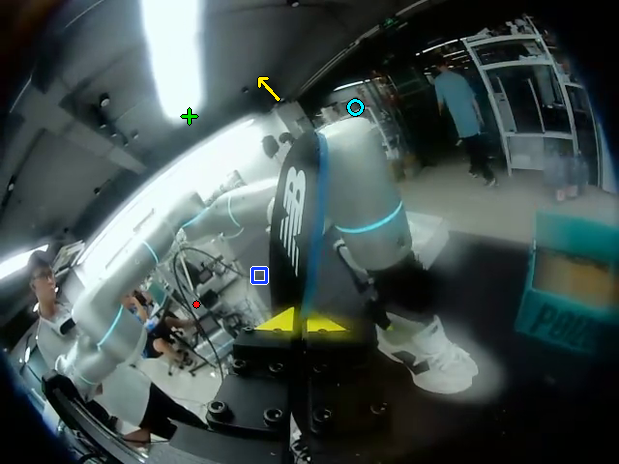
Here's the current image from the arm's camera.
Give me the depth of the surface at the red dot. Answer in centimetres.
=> 184
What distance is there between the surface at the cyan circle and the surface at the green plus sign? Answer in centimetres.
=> 363
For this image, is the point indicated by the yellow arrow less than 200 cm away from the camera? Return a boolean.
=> False
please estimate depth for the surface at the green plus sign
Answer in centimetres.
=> 337
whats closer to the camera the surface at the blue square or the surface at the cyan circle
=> surface at the blue square
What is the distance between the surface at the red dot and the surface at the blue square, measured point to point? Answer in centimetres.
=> 116
